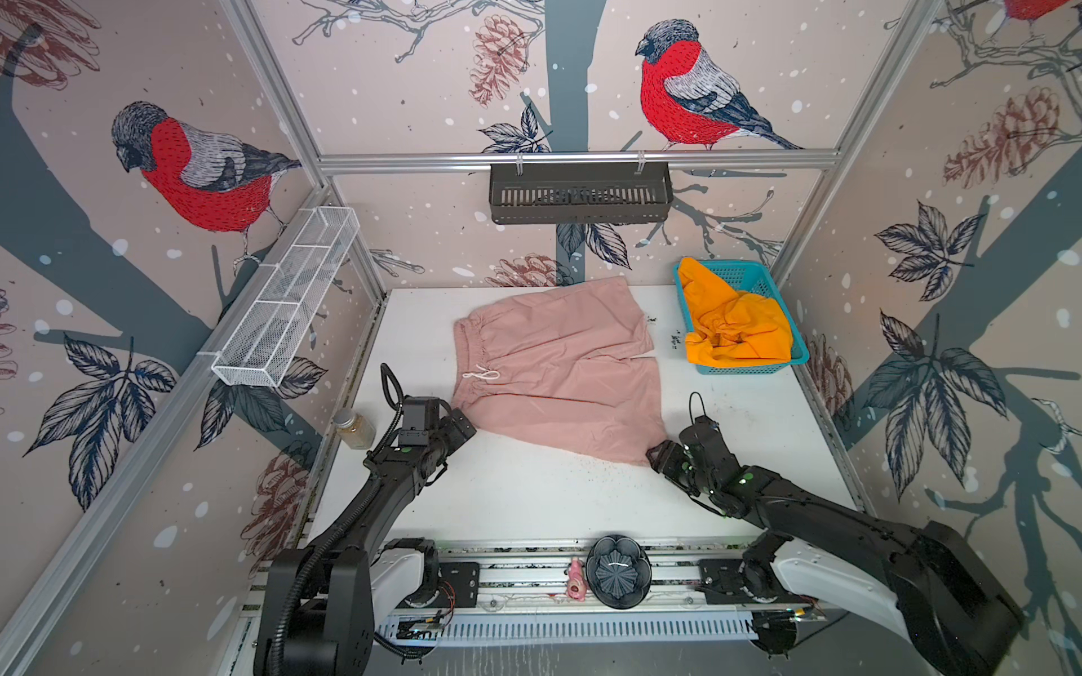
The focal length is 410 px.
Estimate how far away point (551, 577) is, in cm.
75.6
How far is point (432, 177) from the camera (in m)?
1.008
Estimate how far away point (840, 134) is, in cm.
91.1
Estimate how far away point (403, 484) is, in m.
0.575
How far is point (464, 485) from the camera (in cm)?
88.2
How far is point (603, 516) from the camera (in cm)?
82.9
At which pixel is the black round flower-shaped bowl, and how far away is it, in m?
(618, 571), 0.750 m
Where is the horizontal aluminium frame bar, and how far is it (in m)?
(488, 163), 0.934 m
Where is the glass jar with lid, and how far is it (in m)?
(350, 426), 0.851 m
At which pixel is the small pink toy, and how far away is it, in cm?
(577, 584), 71.3 cm
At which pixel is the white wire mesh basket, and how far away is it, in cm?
(287, 290), 80.2 cm
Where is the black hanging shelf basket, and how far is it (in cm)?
(639, 191), 95.6 cm
